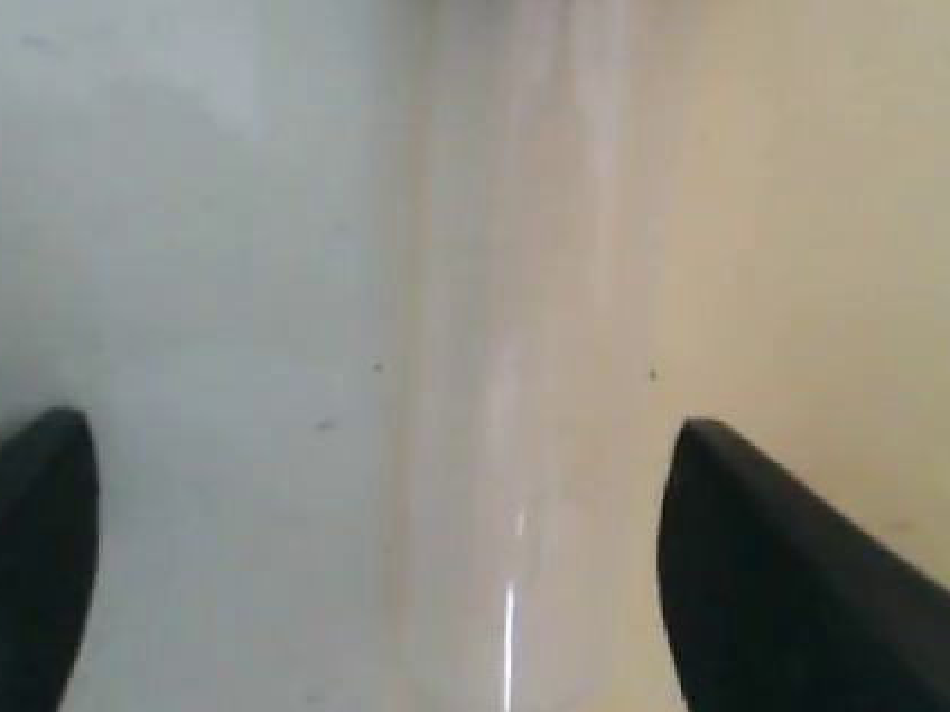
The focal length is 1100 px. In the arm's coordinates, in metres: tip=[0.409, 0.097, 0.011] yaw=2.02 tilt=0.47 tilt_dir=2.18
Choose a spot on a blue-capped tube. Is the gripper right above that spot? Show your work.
Blue-capped tube: at (514, 341)
Going straight down, the gripper lands at: (329, 431)
Error right in the picture: about 0.024 m
Error up in the picture: about 0.008 m
Picture right, in the arm's axes = (cos(yaw), sin(yaw)) = (cos(2.02), sin(2.02)) = (-0.434, 0.901)
Picture up, in the arm's axes = (-sin(yaw), cos(yaw)) = (-0.901, -0.434)
Move = error right * picture right + error up * picture up = 0.024 * (-0.434, 0.901) + 0.008 * (-0.901, -0.434) = (-0.018, 0.018) m
New position = tip + move = (0.409, 0.097) + (-0.018, 0.018) = (0.391, 0.115) m
Length of the move = sqrt((-0.018)^2 + 0.018^2) = 0.025 m
Lined up (within 0.02 m)? 0.025 >= 0.02, so no
